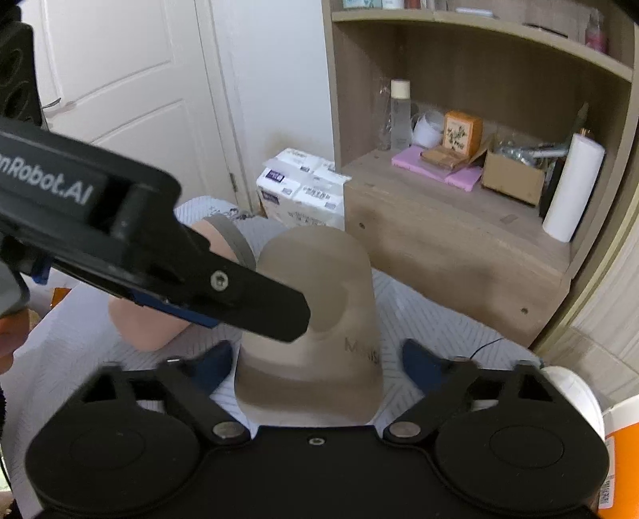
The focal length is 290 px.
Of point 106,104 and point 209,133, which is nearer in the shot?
point 106,104

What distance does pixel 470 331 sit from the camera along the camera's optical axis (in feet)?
0.626

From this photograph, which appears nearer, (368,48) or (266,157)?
(368,48)

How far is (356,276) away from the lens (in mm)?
139

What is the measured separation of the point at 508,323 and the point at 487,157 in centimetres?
29.2

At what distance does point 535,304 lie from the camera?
1.222 ft

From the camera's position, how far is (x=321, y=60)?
77.3 cm

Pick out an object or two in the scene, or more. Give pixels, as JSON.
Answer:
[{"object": "white paper cup", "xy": [575, 395]}]

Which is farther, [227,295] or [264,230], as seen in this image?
[264,230]

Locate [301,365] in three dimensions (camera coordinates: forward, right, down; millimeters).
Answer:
(107, -5, 33)

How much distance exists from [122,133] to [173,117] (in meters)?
0.223

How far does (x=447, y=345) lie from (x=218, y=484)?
7.12 inches

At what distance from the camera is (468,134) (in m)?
0.493

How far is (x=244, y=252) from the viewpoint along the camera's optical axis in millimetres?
210

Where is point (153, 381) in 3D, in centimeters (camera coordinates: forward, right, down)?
(7.3, -4.6, 3.0)

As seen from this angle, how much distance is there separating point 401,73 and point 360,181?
1.010ft

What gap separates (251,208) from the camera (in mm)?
1528

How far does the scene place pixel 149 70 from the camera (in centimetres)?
79.3
